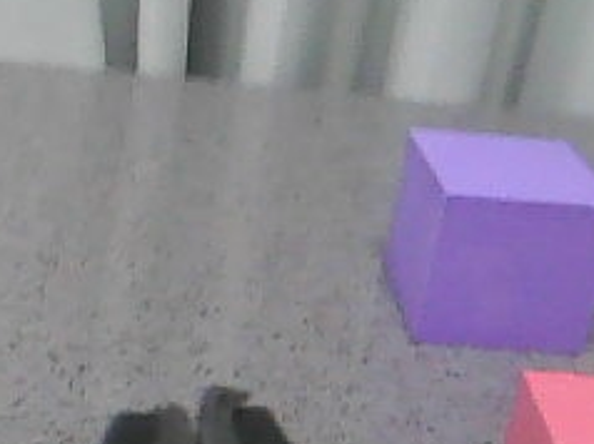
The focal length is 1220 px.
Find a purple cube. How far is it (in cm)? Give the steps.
Pixel: (505, 223)
Endpoints: (493, 345), (511, 139)
Size in pixels = sqrt((511 - 493)^2 + (345 - 139)^2) = 207 px
Actual size ≈ 7.7 cm
Depth = focal length * actual size / size in pixels = 1220 * 7.7 / 207 = 45.4 cm
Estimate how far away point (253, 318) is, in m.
0.438
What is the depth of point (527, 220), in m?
0.413
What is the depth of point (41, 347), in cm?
40.5
